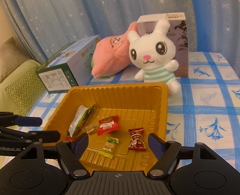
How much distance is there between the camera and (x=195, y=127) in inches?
9.59

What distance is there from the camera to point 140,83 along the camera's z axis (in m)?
0.29

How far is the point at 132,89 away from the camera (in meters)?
0.30

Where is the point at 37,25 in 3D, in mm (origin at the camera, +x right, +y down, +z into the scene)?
(-727, -661, 864)

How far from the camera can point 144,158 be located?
23.0 cm

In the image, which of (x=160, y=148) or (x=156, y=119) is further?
(x=156, y=119)

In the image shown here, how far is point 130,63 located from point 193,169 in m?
0.48

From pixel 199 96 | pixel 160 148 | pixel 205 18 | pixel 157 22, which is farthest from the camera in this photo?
pixel 205 18

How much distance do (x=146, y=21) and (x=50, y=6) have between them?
0.80 m

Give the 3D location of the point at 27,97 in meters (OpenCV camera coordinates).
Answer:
(-0.832, -0.007, 0.964)

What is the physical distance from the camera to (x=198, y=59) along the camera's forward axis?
41.7cm

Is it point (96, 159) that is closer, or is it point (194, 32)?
point (96, 159)

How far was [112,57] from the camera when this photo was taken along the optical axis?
40.5 centimetres

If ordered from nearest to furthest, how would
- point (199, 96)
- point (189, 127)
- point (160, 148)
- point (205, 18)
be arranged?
point (160, 148)
point (189, 127)
point (199, 96)
point (205, 18)

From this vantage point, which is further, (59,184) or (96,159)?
(96,159)

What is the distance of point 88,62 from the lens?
49.0cm

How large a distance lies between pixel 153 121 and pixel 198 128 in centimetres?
10.5

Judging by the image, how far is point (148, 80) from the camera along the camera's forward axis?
1.048 feet

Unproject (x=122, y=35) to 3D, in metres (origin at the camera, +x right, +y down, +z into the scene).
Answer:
(0.010, -0.208, 0.403)

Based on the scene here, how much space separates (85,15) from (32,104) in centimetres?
89.3

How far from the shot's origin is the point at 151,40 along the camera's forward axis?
0.27 meters

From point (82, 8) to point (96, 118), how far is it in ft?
2.04

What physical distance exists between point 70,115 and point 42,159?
11.81 inches
